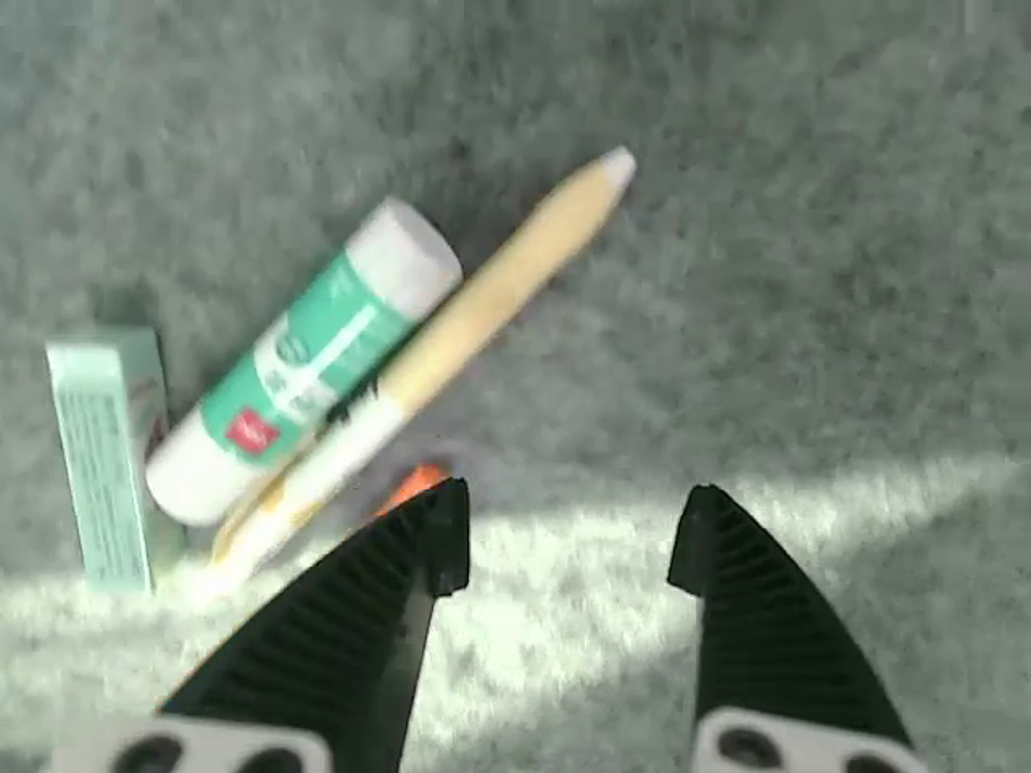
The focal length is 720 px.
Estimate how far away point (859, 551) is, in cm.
17.2
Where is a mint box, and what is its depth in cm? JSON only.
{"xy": [100, 458], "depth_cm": 15.5}
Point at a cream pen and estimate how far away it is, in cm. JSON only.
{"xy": [484, 298], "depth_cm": 14.7}
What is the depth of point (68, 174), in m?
0.151
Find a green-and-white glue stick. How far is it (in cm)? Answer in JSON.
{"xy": [308, 382], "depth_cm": 14.6}
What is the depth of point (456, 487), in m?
0.125
